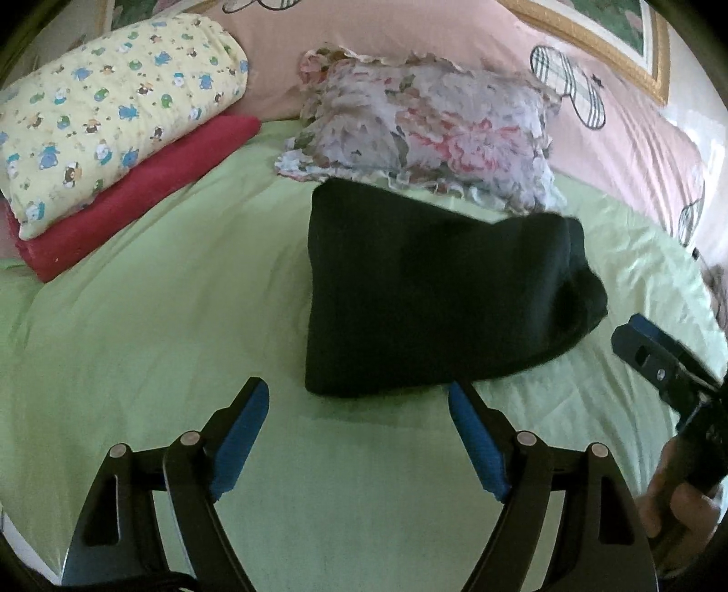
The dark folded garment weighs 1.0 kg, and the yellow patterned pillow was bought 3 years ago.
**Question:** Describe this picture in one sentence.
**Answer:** A dark folded garment lies on a bed with a light green sheet, with pillows and pink fabric behind it and black and blue gripper fingers in the foreground.

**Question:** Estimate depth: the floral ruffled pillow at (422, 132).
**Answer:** 32.4 centimeters

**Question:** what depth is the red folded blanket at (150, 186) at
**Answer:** 27.9 centimeters

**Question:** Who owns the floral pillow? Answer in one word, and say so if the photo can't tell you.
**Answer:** Unknown

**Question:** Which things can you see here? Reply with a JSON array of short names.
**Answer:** ["green sheet", "dark folded garment", "floral ruffled pillow", "yellow patterned pillow", "red folded fabric", "pink fabric with bows", "framed pictures", "gripper fingers", "hand"]

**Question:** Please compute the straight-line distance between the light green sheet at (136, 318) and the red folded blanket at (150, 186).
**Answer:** 22.6 centimeters

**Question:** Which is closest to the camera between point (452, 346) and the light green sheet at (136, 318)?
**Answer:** Point (452, 346)

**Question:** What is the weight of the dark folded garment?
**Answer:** 1.0 kg

